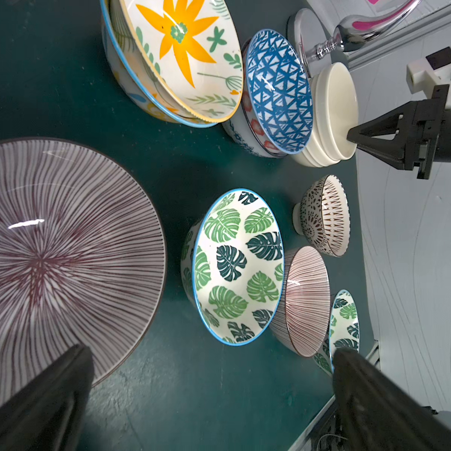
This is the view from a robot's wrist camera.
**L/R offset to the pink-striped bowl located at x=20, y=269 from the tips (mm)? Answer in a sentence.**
The lateral shift required before the jaws line up with the pink-striped bowl located at x=20, y=269 is 107 mm left.

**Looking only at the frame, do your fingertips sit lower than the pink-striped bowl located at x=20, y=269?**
Yes.

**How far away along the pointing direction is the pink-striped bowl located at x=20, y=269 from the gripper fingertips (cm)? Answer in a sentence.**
Along the tool axis, the pink-striped bowl located at x=20, y=269 sits beyond the tool tip by 5.0 cm.

